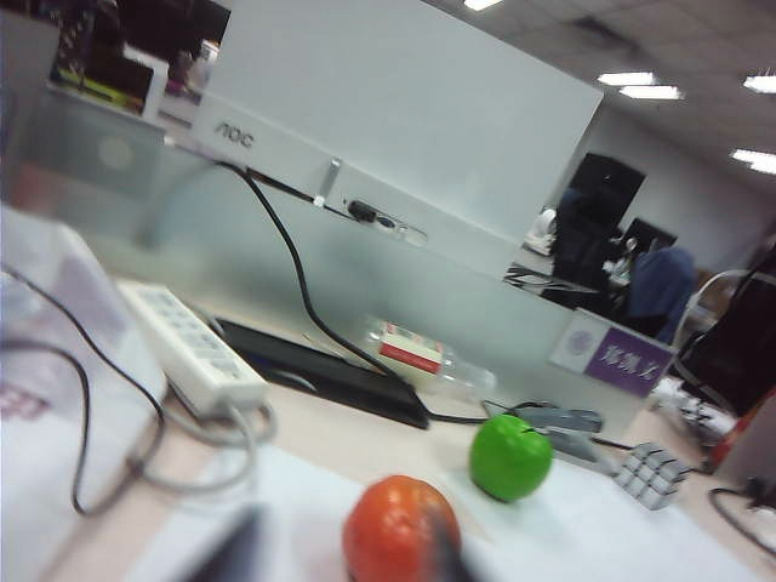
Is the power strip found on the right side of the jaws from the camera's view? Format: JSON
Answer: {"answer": false}
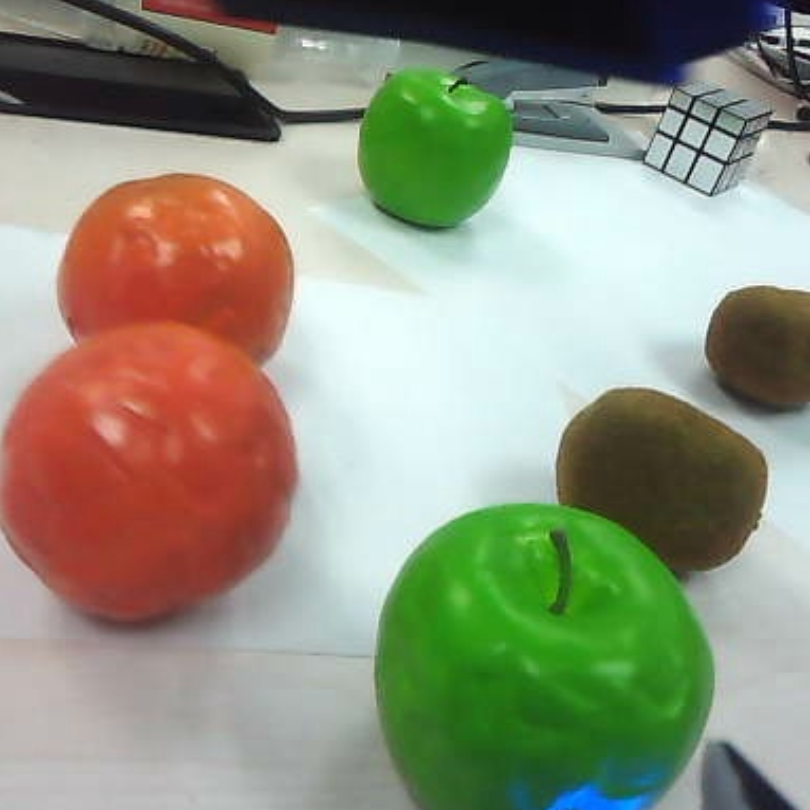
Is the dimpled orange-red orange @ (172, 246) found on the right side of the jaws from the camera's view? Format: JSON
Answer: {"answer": false}
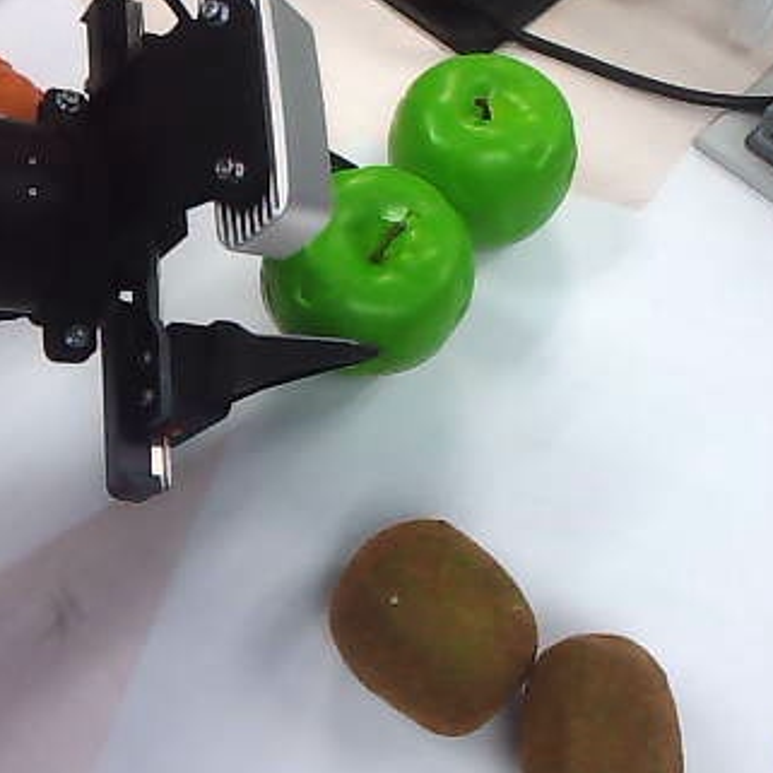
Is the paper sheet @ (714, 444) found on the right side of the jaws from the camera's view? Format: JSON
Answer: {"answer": true}
